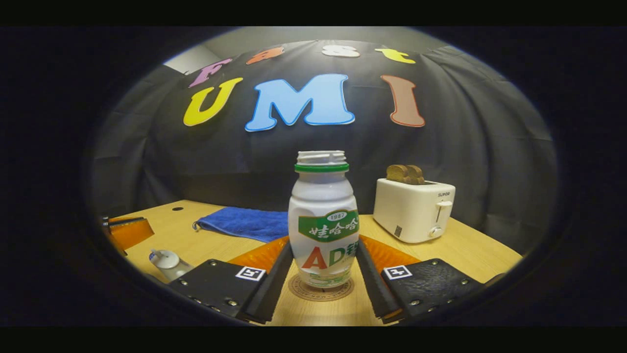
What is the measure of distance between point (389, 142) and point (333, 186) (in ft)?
1.319

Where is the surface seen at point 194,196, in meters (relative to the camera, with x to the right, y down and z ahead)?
(-0.559, 0.045, 0.513)

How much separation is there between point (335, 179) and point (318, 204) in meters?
0.023

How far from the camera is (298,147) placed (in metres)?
0.426

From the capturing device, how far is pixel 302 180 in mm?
106

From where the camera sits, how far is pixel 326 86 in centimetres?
36.1

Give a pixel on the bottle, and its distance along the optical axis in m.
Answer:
(323,220), 0.099 m

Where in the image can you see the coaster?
(321, 290)

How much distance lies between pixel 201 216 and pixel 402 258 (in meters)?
0.502

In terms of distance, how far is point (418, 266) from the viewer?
0.062m

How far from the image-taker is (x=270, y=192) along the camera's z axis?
0.471 metres

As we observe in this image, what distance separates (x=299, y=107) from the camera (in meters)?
0.391

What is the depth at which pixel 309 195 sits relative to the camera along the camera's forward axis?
101 mm

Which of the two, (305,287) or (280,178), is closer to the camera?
(305,287)

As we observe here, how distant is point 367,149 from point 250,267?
436 mm

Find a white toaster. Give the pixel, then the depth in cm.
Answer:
(414, 210), 24.1 cm

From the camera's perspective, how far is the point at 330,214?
0.325 feet

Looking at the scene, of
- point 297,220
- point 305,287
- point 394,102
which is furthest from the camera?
point 394,102

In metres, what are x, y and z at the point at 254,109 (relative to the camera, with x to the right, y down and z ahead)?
(-0.197, -0.300, 0.394)

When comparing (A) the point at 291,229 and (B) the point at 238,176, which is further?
(B) the point at 238,176

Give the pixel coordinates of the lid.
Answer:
(165, 258)
